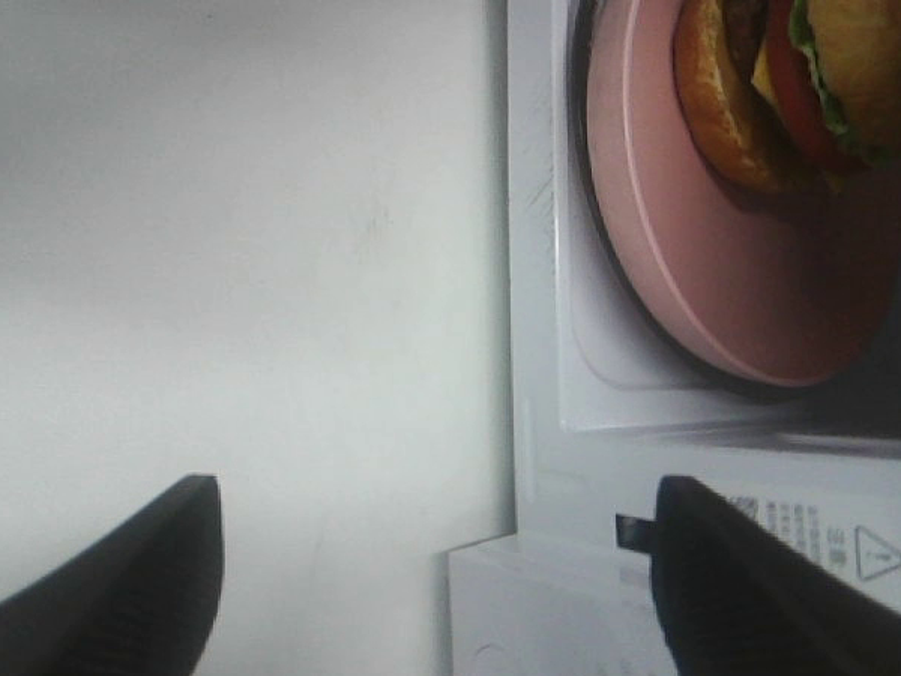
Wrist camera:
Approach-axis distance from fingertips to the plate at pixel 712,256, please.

Ignoring sideways offset, the plate at pixel 712,256 is ahead of the fingertips along the gripper's axis by 20.8 centimetres.

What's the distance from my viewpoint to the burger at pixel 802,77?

The distance from the camera to the burger at pixel 802,77 is 26.8 centimetres.

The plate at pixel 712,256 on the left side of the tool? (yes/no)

no

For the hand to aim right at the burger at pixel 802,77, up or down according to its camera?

In my own camera frame, to point at the burger at pixel 802,77 I have to go up.

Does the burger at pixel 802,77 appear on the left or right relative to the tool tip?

Relative to the gripper, the burger at pixel 802,77 is on the right.

